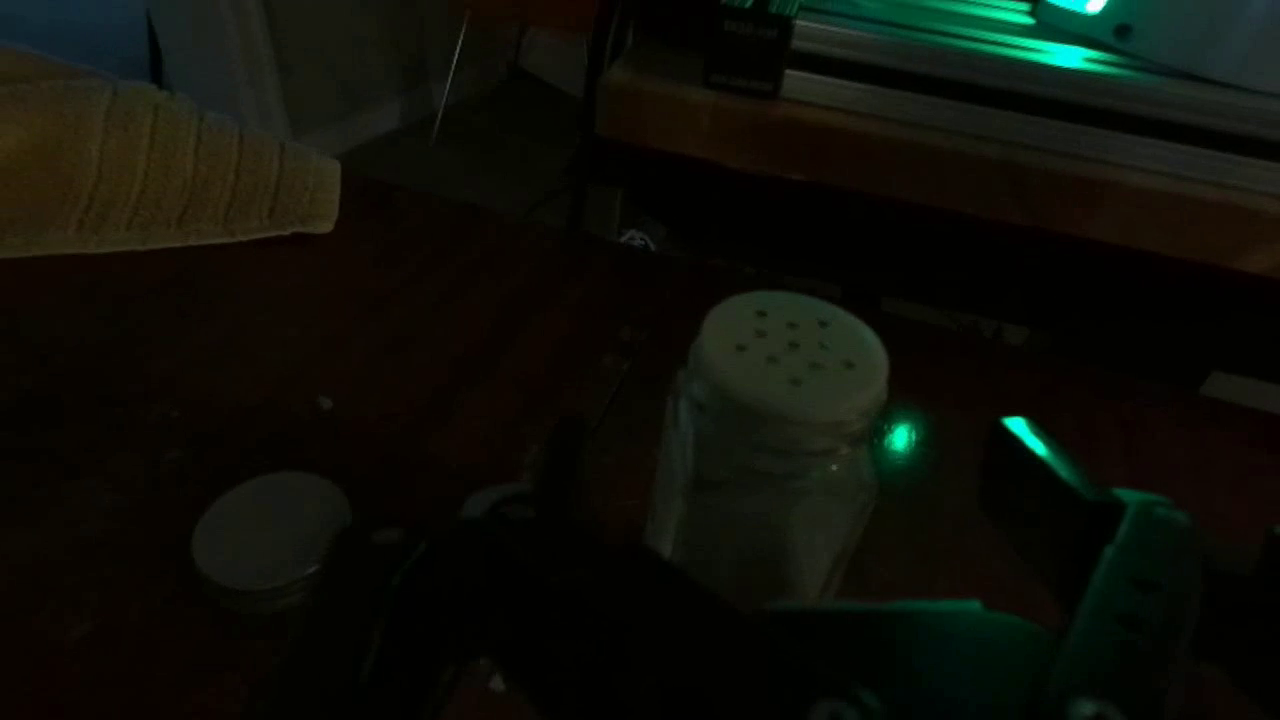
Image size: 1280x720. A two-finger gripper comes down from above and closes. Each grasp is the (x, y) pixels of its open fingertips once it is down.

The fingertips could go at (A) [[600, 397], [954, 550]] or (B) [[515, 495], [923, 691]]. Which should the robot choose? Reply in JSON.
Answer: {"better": "A", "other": "misses"}

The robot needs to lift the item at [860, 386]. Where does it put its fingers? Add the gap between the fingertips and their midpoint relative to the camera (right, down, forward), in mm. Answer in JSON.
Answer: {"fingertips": [[623, 410], [926, 504]], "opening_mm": 72, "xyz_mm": [29, 22, 169]}

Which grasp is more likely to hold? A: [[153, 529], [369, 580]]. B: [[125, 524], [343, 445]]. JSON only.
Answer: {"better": "A", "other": "slips"}

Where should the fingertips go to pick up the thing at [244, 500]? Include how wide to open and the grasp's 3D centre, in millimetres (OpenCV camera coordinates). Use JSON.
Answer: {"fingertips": [[154, 589], [383, 497]], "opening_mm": 65, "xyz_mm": [-112, 54, 223]}

